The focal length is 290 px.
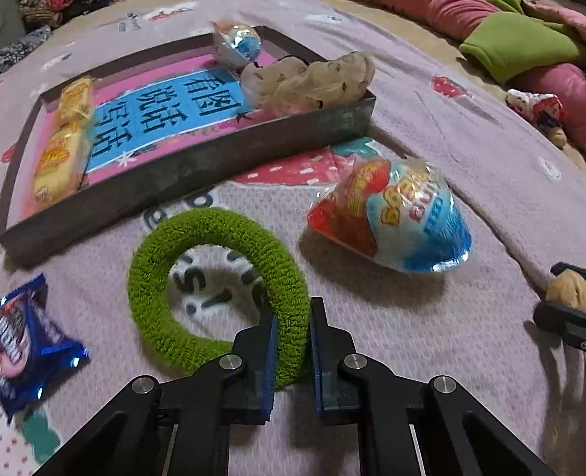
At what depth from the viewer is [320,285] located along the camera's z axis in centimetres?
13.7

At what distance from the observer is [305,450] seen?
0.091 m

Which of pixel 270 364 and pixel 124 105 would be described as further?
pixel 124 105

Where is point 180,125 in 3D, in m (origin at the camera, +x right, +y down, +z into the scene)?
(-0.093, -0.092, 0.212)

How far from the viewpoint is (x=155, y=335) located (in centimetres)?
10.1

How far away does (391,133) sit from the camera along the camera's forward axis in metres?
0.215

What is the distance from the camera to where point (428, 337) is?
0.119 m

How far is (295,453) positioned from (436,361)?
0.074 metres

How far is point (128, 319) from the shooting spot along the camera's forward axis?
0.123 m

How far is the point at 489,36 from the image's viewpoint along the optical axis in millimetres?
343

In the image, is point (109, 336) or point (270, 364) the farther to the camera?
point (109, 336)

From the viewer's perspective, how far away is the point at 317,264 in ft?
0.471

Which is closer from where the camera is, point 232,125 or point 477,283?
point 477,283

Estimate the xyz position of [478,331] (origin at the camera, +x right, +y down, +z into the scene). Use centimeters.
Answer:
(9.5, 4.9, 11.9)

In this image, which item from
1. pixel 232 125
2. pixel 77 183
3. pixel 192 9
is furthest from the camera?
pixel 192 9

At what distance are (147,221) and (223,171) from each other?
5.9cm

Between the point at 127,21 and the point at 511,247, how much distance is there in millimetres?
809

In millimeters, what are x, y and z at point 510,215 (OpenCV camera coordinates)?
(162, -16, 169)

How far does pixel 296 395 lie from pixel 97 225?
155 mm

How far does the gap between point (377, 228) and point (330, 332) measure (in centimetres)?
4.8

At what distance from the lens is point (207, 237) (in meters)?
0.113

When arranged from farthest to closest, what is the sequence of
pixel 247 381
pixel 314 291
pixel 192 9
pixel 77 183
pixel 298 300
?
pixel 192 9
pixel 77 183
pixel 314 291
pixel 298 300
pixel 247 381

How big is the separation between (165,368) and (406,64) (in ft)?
1.360
